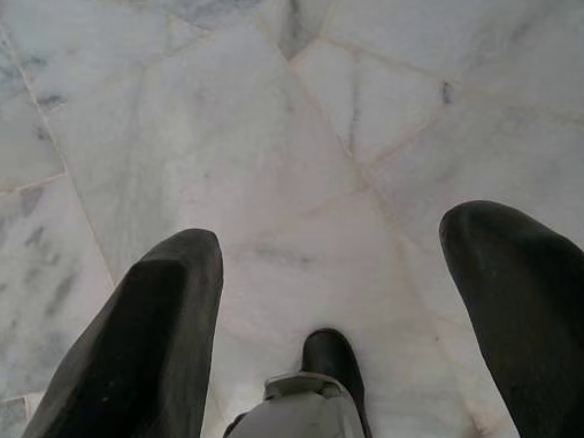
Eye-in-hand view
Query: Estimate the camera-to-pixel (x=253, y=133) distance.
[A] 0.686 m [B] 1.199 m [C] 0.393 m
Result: A
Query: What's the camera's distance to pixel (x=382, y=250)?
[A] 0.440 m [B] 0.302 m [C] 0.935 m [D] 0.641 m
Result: D
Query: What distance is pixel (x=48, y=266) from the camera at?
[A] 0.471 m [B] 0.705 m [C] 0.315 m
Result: B
